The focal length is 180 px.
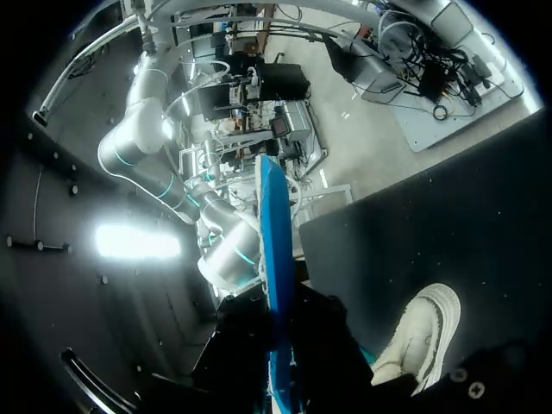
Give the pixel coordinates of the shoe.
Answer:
(423, 338)

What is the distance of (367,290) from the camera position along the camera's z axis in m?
0.340

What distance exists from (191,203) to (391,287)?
62.1 centimetres

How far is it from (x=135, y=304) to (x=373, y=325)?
9.747 feet

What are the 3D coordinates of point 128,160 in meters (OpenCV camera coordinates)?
(-0.407, -0.126, 0.374)

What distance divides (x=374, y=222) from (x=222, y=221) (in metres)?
0.331

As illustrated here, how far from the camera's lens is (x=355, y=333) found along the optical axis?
40.2cm

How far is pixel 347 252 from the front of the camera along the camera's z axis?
16.64 inches

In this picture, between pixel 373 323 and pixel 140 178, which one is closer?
pixel 373 323

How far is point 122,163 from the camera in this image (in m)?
0.368

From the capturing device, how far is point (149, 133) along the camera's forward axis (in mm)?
376

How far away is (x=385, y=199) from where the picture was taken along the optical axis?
0.848 ft

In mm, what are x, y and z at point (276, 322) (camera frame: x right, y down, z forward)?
(0, 51, 69)

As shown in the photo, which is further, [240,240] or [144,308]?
[144,308]

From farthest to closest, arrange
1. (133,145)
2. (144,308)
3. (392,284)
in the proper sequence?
(144,308)
(133,145)
(392,284)

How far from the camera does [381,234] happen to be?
281mm

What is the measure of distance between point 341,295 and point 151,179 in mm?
683

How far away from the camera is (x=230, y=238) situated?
0.370 m
